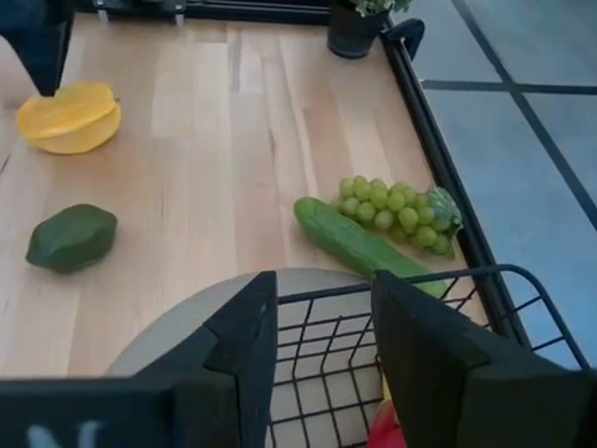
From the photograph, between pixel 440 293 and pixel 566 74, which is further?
pixel 566 74

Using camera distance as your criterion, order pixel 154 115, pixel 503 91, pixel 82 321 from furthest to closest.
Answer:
pixel 503 91, pixel 154 115, pixel 82 321

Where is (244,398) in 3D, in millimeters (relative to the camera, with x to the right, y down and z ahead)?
(-8, 26, 61)

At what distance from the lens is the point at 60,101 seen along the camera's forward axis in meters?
0.410

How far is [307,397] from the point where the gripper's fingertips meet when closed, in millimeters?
241

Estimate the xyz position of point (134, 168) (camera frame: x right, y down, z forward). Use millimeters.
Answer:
(-178, -60, 435)

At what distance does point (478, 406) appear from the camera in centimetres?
6.1

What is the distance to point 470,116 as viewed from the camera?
1.850 metres

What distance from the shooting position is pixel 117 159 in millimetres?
438

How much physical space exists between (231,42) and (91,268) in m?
0.383

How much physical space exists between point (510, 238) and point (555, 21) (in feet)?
6.147

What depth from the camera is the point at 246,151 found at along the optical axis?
47.2 cm

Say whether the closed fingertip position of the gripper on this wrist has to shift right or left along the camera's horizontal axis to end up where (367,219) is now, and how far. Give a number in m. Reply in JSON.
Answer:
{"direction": "right", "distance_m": 0.061}

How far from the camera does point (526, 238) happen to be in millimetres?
1486

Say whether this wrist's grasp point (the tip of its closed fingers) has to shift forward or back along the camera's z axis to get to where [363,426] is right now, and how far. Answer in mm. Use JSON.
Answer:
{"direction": "forward", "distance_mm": 206}

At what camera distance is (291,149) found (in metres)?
0.484

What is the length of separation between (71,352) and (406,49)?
0.612 metres

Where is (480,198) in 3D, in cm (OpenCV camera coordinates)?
(69.7, -9.8, 156.1)

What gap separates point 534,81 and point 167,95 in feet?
7.154

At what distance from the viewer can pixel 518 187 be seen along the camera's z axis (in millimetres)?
1629

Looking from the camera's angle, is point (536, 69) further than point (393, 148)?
Yes

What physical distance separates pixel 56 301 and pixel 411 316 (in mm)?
353

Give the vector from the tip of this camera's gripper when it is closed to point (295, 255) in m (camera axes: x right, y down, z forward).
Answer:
(-0.011, 0.013, 0.294)

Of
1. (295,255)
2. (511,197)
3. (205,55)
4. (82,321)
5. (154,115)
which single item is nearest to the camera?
(82,321)

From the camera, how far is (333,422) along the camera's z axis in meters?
0.311

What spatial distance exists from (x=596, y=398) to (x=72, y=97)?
1.584ft

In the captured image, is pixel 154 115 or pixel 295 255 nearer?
pixel 295 255
